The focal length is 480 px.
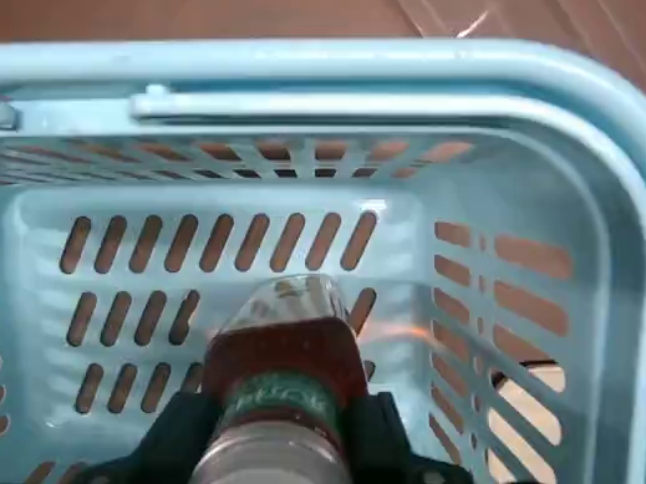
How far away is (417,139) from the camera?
5.68 inches

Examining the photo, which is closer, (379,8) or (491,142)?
(491,142)

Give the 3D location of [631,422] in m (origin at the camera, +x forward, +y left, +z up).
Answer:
(0.130, -0.084, -0.049)

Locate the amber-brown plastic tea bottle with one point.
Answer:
[288,376]

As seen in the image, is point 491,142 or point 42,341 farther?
point 42,341

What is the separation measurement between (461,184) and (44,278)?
0.25m

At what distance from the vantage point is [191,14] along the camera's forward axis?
0.924 feet

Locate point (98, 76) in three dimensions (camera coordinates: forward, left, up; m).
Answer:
(0.114, 0.053, 0.039)

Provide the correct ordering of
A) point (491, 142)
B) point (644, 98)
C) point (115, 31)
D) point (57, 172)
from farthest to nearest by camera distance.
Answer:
point (115, 31) > point (57, 172) > point (491, 142) > point (644, 98)

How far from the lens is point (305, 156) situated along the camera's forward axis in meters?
0.18

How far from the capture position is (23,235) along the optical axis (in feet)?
0.94

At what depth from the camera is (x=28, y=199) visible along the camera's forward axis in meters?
0.28

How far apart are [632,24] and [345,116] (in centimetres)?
26.0

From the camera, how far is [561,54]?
115mm

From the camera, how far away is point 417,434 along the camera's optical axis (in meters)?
0.29

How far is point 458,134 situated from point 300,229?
169mm

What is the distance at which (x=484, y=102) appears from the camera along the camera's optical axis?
11.6 centimetres

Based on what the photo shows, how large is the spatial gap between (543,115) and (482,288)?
11.5 cm
